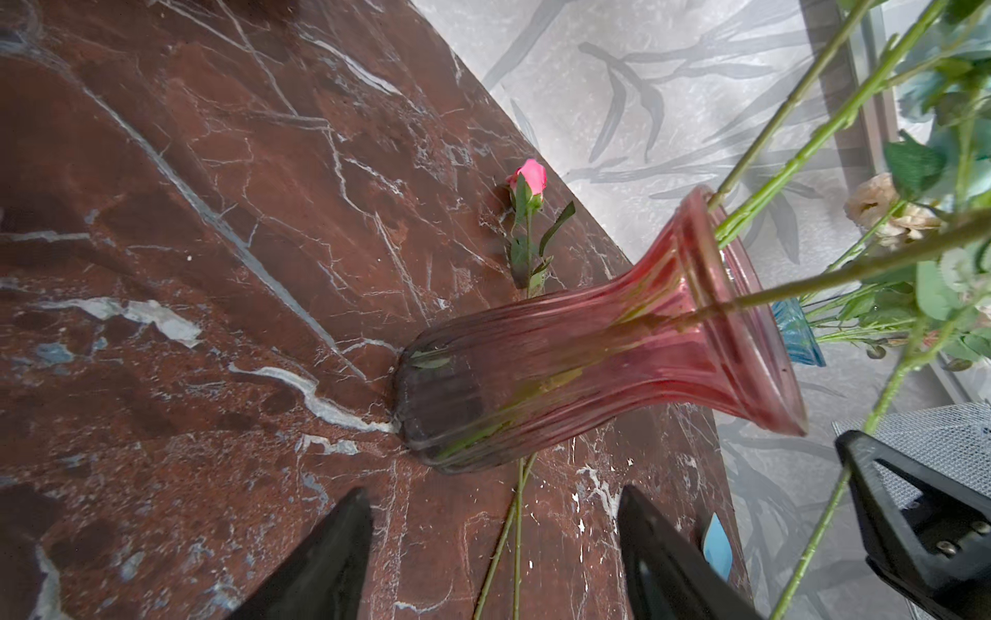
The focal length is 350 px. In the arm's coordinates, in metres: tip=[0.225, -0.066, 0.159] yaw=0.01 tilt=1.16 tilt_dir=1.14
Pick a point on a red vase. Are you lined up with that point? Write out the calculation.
Red vase: at (514, 377)
Going straight down, the gripper lands at: (291, 516)
Error right in the picture: about 0.058 m
Error up in the picture: about 0.058 m
Picture right, in the arm's axes = (cos(yaw), sin(yaw)) = (cos(0.01), sin(0.01)) = (1.000, 0.010)
Picture up, in the arm's axes = (-sin(yaw), cos(yaw)) = (-0.010, 1.000)
Move = error right * picture right + error up * picture up = 0.058 * (1.000, 0.010) + 0.058 * (-0.010, 1.000) = (0.057, 0.059) m
Goal = tip + move = (0.225, -0.066) + (0.057, 0.059) = (0.282, -0.007) m
Length of the move = sqrt(0.057^2 + 0.059^2) = 0.082 m
Lined up (within 0.02 m)? 0.082 >= 0.02, so no
